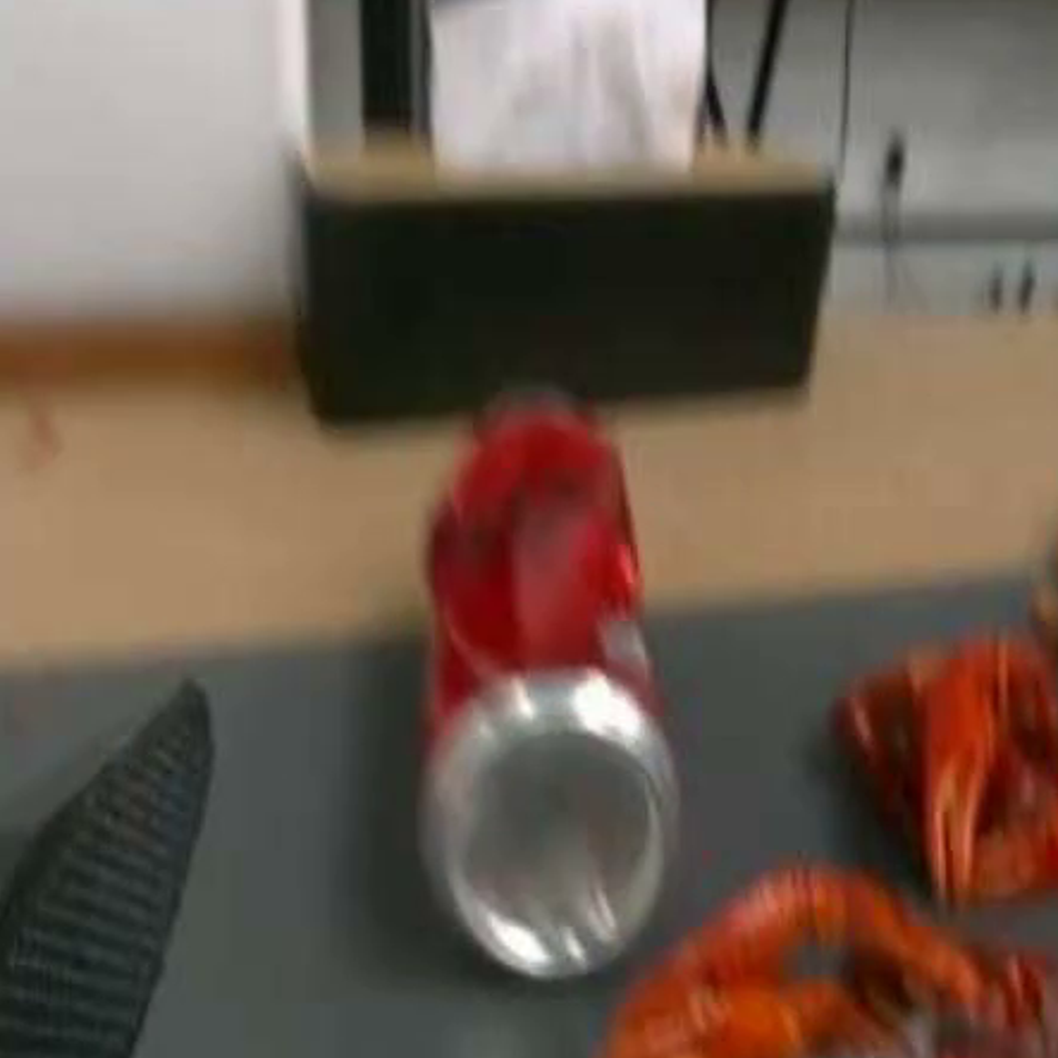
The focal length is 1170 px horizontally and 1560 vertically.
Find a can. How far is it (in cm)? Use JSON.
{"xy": [552, 810], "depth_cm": 23.3}
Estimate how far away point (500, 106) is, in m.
0.499
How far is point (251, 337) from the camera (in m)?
0.520
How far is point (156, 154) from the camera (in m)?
0.488
